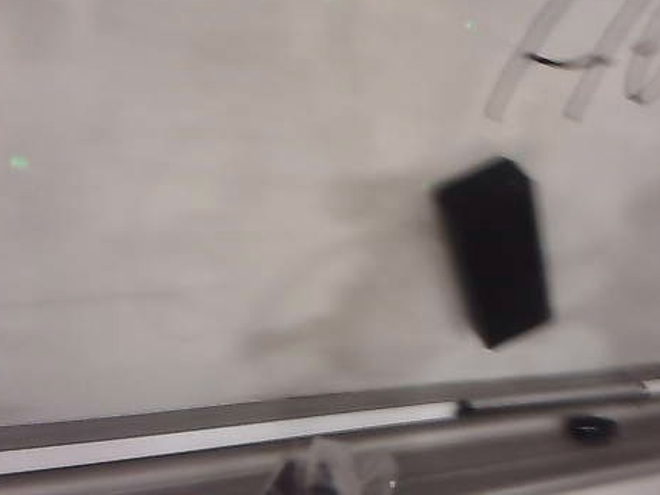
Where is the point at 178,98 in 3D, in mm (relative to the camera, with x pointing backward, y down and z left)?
(-294, -67, 68)

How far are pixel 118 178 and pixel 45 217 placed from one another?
0.04m

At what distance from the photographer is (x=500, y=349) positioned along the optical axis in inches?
18.54

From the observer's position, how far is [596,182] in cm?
40.0

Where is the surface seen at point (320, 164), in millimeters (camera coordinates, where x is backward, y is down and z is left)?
(-334, -43, 5)

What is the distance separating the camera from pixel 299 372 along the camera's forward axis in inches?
16.56

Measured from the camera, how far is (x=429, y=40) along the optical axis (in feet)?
1.02

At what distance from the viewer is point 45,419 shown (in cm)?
38.0

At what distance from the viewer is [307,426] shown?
44.3cm

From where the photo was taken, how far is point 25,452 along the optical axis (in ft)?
1.24

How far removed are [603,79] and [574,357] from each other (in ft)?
0.79

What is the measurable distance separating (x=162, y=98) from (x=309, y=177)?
8.3 centimetres

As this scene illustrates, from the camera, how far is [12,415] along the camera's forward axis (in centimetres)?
37.1

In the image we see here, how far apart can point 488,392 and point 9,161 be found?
35.9cm

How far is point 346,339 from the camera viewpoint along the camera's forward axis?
1.363ft

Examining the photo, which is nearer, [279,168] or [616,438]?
[279,168]

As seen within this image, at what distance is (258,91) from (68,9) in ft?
0.28

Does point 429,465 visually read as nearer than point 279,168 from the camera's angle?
No

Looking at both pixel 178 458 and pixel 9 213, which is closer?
pixel 9 213

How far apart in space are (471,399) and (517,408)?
0.148 ft

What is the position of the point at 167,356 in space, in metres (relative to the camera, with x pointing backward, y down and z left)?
(-0.380, 0.062, 0.092)
